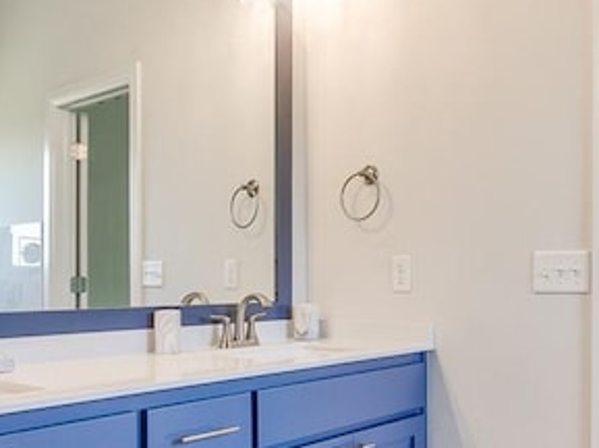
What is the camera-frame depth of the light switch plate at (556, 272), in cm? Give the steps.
Edges: (531, 271), (589, 271)
Actual size parallel to the image plane ≈ 15.8 cm
Size in the image = 589 - 531 = 58 px
Focal length ≈ 700 px
Distance from the camera = focal length · actual size / size in the image = 700 · 15.8 / 58 = 190.7 cm
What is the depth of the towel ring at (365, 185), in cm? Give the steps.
Edges: (362, 166), (362, 223)
Actual size parallel to the image plane ≈ 19.0 cm
Size in the image = 223 - 166 = 57 px
Distance from the camera = focal length · actual size / size in the image = 700 · 19.0 / 57 = 233.3 cm
